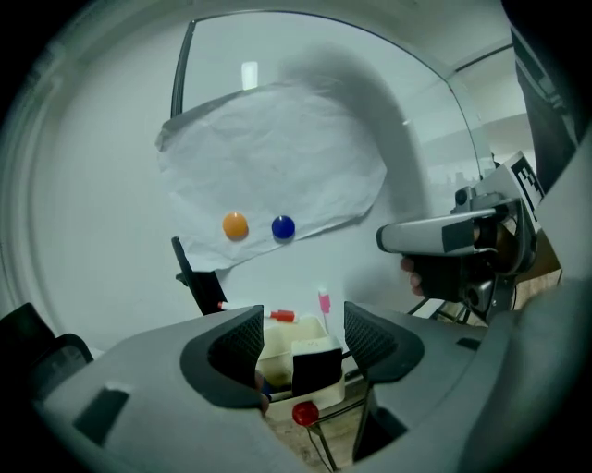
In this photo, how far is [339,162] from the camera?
171mm

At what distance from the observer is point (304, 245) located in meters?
0.188

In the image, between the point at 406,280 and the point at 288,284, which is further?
the point at 406,280

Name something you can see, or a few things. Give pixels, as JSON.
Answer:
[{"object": "box", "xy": [276, 353]}, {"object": "red magnet", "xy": [305, 413]}, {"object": "black eraser", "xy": [317, 368]}]

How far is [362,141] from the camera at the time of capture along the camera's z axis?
0.169 metres

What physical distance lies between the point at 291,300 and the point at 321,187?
0.541 ft

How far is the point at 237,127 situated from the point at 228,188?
79mm

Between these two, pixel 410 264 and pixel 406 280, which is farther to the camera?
pixel 406 280

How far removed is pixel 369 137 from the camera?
170 millimetres

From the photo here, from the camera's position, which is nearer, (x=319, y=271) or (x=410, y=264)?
(x=410, y=264)

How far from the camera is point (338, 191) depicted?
17.9 cm

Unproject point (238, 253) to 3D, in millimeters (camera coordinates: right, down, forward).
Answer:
(-78, 22, 167)

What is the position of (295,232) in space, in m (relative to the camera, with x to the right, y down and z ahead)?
(-0.006, -0.005, 0.181)

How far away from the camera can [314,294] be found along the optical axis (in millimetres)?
202

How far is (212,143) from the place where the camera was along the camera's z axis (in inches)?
5.30

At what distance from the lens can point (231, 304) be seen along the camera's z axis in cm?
17.5

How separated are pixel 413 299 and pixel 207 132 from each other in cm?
49.4
